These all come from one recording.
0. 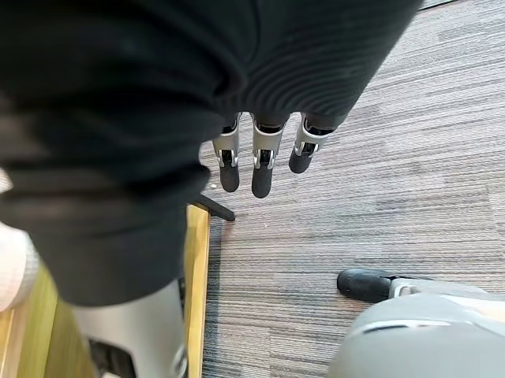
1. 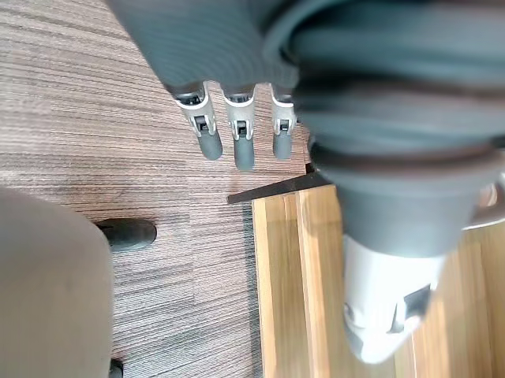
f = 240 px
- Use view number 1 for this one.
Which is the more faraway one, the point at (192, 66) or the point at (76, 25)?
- the point at (76, 25)
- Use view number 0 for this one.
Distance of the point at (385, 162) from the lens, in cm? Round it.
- around 55 cm
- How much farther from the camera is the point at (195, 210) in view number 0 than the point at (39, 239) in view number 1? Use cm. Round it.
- 43 cm
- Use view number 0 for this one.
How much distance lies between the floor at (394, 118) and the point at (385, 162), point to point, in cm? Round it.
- around 12 cm
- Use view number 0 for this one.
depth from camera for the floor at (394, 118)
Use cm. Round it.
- around 57 cm
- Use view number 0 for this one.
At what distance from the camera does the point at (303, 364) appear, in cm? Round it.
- around 51 cm
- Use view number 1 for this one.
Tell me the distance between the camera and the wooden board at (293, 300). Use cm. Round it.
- around 57 cm
